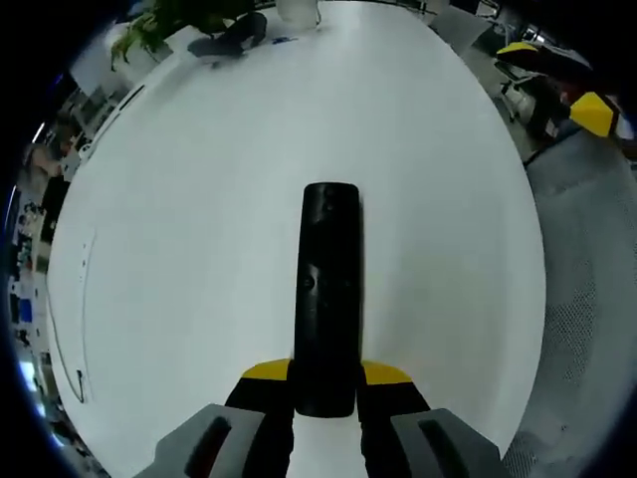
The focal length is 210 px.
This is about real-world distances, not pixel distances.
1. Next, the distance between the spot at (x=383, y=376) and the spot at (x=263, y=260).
110 millimetres
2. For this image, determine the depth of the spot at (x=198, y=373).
128 millimetres
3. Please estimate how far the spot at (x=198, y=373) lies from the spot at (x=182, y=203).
155 millimetres
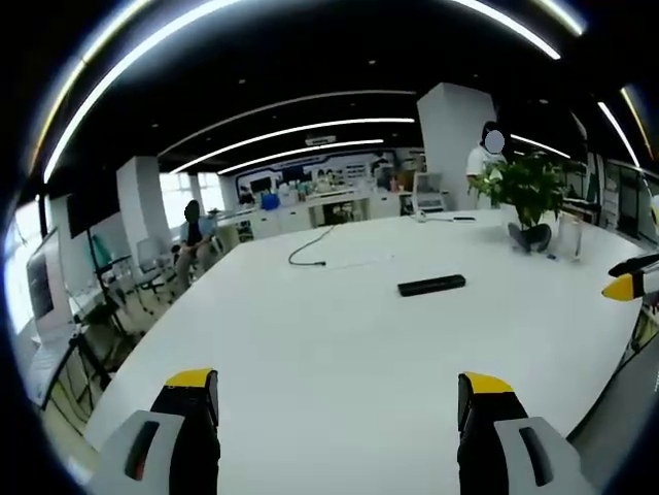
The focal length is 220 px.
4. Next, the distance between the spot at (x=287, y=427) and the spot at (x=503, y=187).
848 millimetres
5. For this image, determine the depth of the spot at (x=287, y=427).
195 millimetres
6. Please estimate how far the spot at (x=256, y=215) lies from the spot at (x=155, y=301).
1756 millimetres
